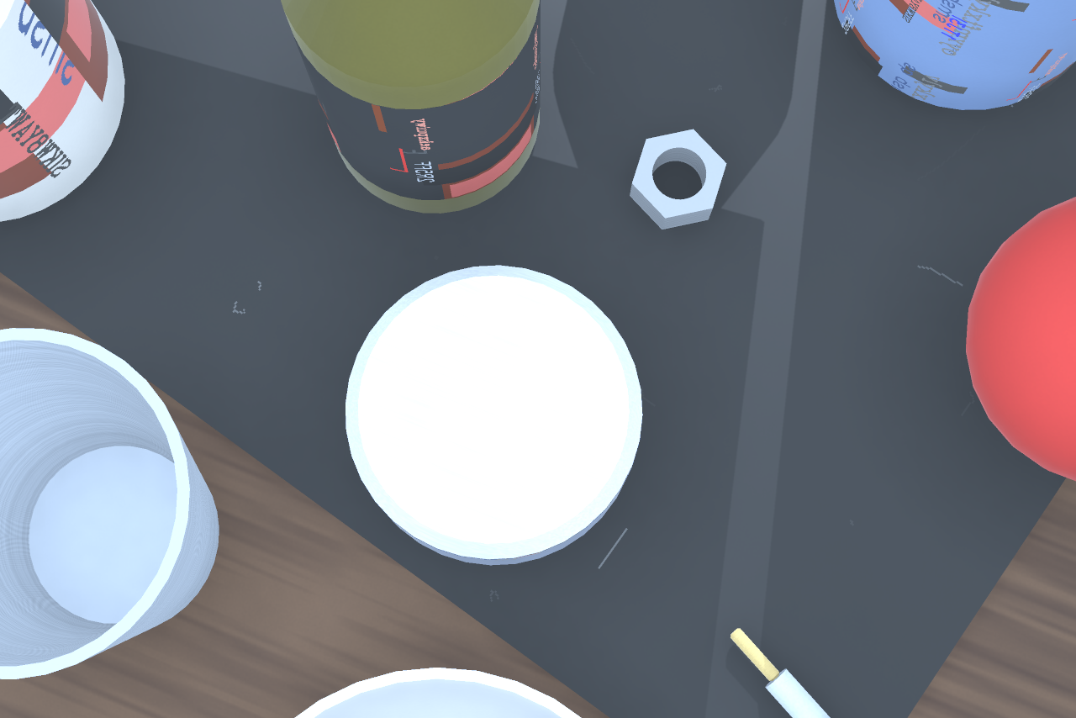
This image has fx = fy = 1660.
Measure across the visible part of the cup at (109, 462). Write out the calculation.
Actual span ≈ 7.1 cm
Edge pixels: (109, 351), (109, 647)
Apparent span = 647 - 351 = 296 px
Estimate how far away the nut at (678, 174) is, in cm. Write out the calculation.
Actual span ≈ 3.2 cm
Edge pixels: (661, 229), (693, 129)
Apparent span = sqrt((693 - 661)^2 + (229 - 129)^2) = 105 px
Depth = focal length * actual span / apparent span = 1660 * 3.2 / 105 = 50.6 cm
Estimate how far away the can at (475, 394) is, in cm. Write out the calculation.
Actual span ≈ 8.5 cm
Edge pixels: (390, 308), (599, 518)
Apparent span = sqrt((599 - 390)^2 + (518 - 308)^2) = 296 px
Depth = focal length * actual span / apparent span = 1660 * 8.5 / 296 = 47.7 cm
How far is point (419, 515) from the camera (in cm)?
46.4
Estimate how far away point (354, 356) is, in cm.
50.8
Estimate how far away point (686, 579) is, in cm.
49.5
